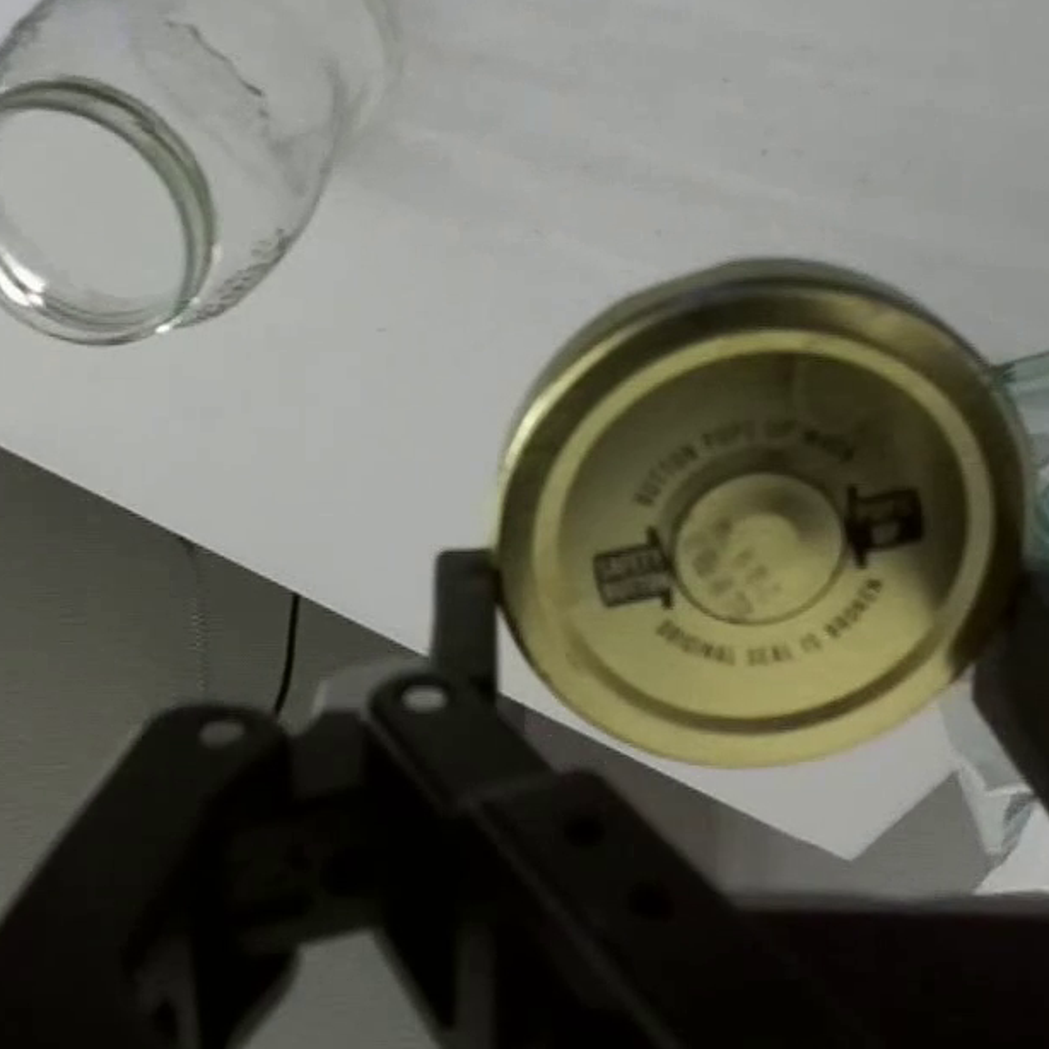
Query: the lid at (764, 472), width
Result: 63 mm.
